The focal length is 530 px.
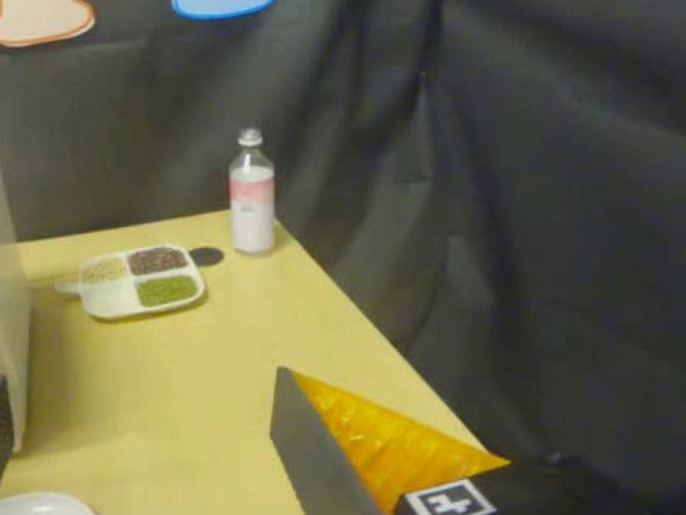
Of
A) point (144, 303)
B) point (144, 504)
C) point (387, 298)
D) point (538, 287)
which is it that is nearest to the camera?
point (144, 504)

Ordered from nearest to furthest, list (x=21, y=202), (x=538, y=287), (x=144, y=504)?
(x=144, y=504), (x=21, y=202), (x=538, y=287)

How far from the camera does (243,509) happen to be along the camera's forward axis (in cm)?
36.4

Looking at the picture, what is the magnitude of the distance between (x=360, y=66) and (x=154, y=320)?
55.8cm

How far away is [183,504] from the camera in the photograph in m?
0.359

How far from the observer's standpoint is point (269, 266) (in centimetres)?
69.0

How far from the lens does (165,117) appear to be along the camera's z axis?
69.3 cm

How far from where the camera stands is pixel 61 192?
67.7cm

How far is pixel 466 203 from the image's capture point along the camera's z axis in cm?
92.0

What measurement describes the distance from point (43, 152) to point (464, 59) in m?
0.696

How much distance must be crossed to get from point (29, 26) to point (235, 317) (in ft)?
1.680

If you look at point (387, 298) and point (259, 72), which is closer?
point (259, 72)

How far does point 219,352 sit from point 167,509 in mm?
215

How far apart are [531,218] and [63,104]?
0.740 m

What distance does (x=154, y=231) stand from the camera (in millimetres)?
753

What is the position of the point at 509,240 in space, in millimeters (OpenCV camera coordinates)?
(287, -20, 842)

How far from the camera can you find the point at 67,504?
330 mm

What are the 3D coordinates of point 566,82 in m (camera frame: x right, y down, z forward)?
(0.345, -0.248, 0.653)

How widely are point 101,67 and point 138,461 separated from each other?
1.876ft

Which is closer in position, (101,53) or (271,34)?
(101,53)

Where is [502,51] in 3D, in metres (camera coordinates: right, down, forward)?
(0.279, -0.333, 0.727)

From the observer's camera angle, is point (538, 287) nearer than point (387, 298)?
Yes

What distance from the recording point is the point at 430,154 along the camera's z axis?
0.921m
